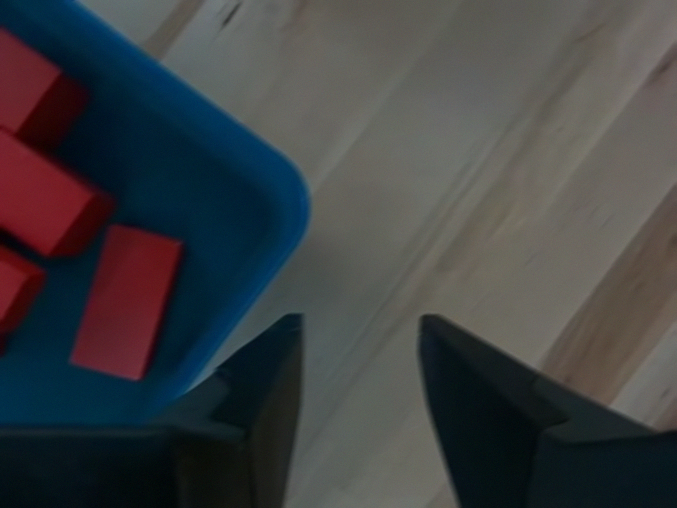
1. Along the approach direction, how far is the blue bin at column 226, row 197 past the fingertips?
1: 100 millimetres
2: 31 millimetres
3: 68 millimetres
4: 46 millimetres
1
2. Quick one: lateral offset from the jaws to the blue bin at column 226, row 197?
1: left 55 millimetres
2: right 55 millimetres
1
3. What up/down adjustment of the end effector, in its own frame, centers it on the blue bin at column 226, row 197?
Up 12 millimetres
